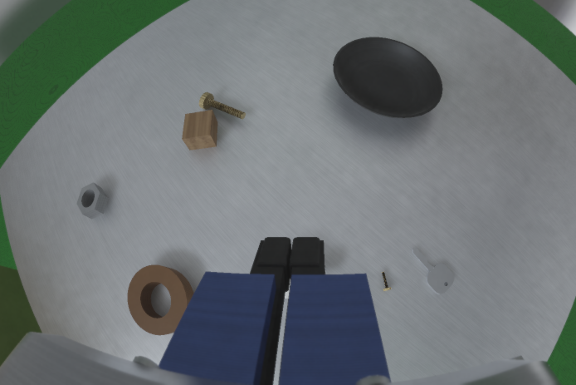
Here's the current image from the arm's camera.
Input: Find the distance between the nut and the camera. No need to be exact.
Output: about 23 cm
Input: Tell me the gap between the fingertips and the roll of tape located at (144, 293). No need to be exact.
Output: about 19 cm
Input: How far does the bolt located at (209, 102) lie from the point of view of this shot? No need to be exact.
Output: about 28 cm
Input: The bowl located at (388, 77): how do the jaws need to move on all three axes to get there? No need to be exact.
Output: right: 9 cm, then up: 7 cm, then forward: 26 cm
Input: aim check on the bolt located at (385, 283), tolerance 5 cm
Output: no
